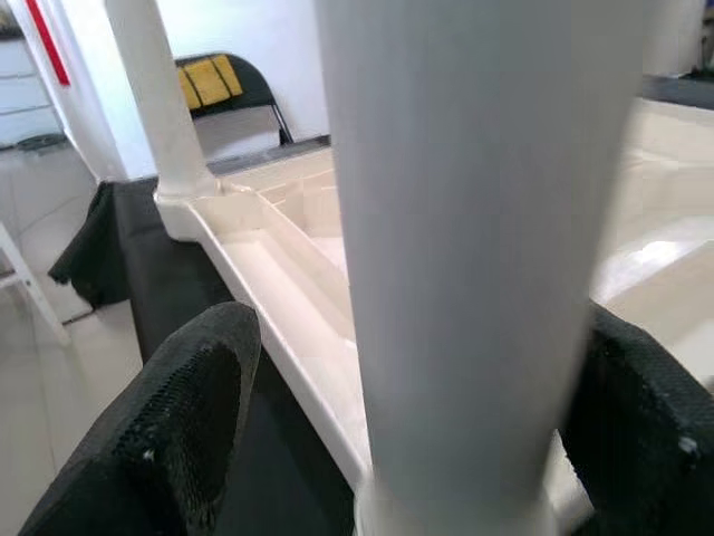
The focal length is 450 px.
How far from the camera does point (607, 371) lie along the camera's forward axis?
0.069 meters

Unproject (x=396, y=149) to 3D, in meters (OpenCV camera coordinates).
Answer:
(0.005, -0.013, 0.053)

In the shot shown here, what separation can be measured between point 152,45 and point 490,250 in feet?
1.306

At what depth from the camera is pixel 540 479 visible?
0.259 ft

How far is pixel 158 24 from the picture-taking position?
36.3 cm

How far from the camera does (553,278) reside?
5.7cm

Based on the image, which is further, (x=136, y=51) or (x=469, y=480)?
(x=136, y=51)

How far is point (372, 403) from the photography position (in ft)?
0.263

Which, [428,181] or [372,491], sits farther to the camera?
[372,491]

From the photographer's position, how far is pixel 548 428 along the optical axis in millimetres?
73

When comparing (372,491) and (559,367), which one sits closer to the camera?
(559,367)

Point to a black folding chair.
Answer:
(229,84)

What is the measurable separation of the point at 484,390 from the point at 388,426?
0.021m

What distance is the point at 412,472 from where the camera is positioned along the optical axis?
0.077m

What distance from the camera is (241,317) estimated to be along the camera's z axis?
9.1 centimetres

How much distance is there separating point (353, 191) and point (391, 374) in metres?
0.028

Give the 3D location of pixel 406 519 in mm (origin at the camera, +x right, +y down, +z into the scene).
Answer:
(9, 47, 83)

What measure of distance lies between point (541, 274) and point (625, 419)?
28 millimetres
